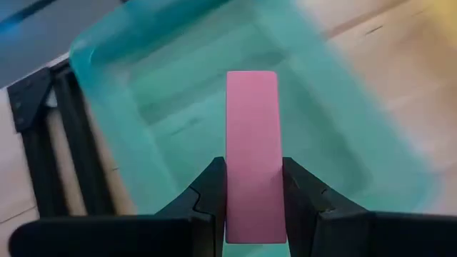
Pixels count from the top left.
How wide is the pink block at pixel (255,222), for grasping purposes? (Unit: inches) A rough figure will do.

1

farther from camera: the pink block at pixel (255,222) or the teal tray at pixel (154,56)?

teal tray

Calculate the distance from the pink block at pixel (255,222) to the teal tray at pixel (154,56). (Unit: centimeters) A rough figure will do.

24

